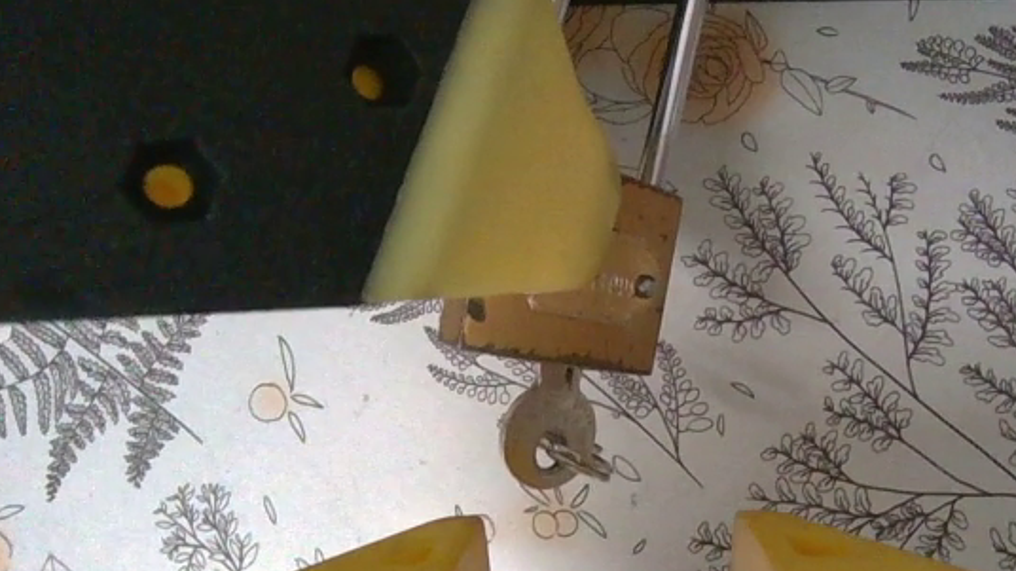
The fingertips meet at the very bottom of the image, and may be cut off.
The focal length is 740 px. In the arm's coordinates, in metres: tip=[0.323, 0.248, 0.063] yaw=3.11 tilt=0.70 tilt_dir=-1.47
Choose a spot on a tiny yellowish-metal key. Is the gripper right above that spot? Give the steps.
Tiny yellowish-metal key: pixel (550, 429)
Spot straight below the gripper: (634, 520)
Gap right in the picture ~ -0.009 m
Gap up in the picture ~ 0.016 m
Picture right, in the arm's axes = (cos(yaw), sin(yaw)) = (cos(3.11), sin(3.11)) = (-1.000, 0.032)
Picture up, in the arm's axes = (-sin(yaw), cos(yaw)) = (-0.032, -1.000)
Move = gap right * picture right + gap up * picture up = -0.009 * (-1.000, 0.032) + 0.016 * (-0.032, -1.000) = (0.008, -0.016) m
Goal = tip + move = (0.323, 0.248) + (0.008, -0.016) = (0.331, 0.232) m
Length of the move = sqrt(0.008**2 + (-0.016)**2) = 0.018 m
Lined up (within 0.02 m)? 0.018 < 0.02, so yes
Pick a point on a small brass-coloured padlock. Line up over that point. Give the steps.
Small brass-coloured padlock: pixel (577, 287)
Spot straight below the gripper: (634, 520)
Gap right in the picture ~ -0.002 m
Gap up in the picture ~ 0.032 m
Picture right, in the arm's axes = (cos(yaw), sin(yaw)) = (cos(3.11), sin(3.11)) = (-1.000, 0.032)
Picture up, in the arm's axes = (-sin(yaw), cos(yaw)) = (-0.032, -1.000)
Move = gap right * picture right + gap up * picture up = -0.002 * (-1.000, 0.032) + 0.032 * (-0.032, -1.000) = (0.001, -0.032) m
Goal = tip + move = (0.323, 0.248) + (0.001, -0.032) = (0.324, 0.216) m
Length of the move = sqrt(0.001**2 + (-0.032)**2) = 0.032 m
Lined up before moving (within 0.02 m)? 0.032 >= 0.02, so no
